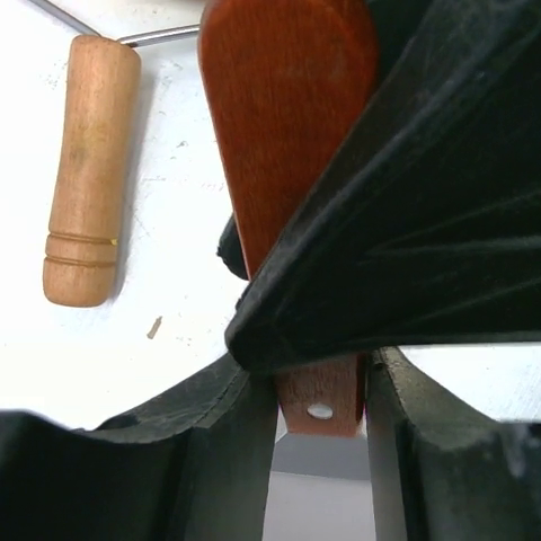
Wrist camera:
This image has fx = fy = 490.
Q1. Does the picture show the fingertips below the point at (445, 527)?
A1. No.

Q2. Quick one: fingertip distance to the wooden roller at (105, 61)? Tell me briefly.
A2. Roughly 6.0 in.

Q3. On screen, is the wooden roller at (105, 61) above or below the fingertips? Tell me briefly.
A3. The wooden roller at (105, 61) appears above the fingertips in the frame.

